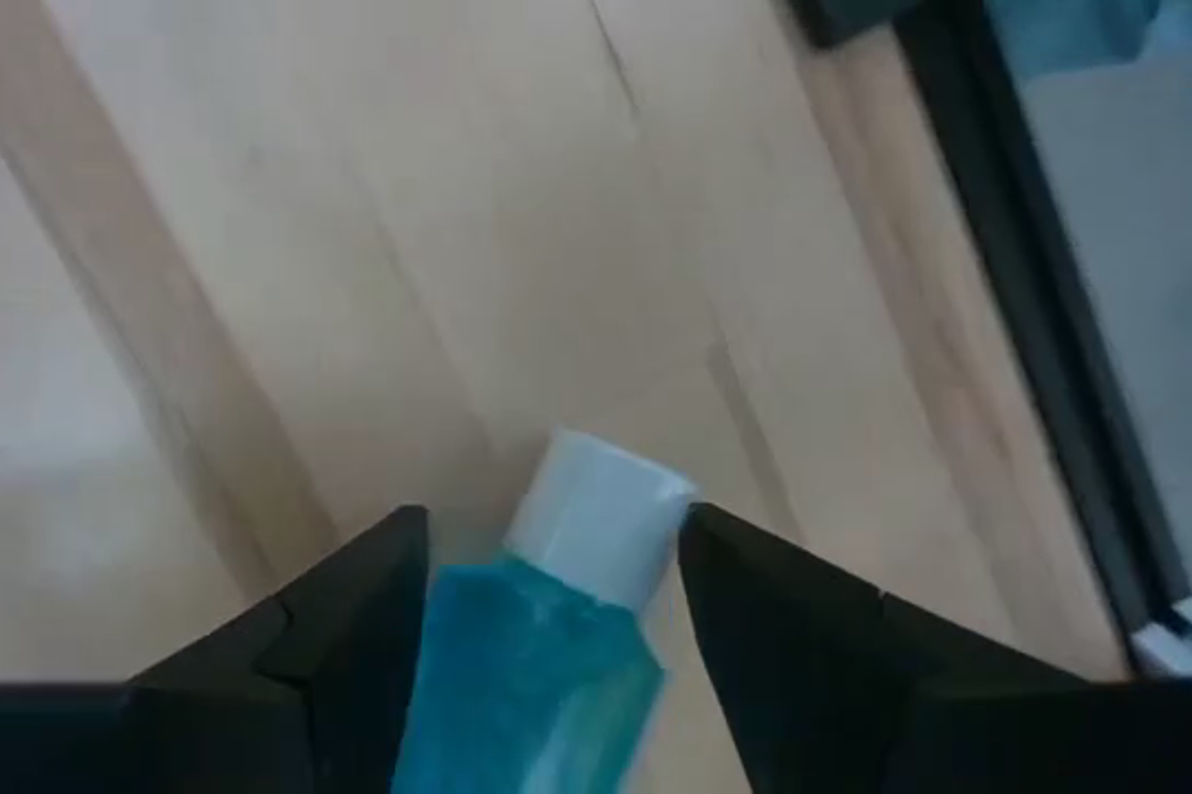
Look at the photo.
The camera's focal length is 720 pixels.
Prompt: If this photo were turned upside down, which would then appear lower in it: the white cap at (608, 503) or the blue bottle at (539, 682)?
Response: the white cap

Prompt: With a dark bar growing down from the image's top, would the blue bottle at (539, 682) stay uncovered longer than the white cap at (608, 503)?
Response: yes

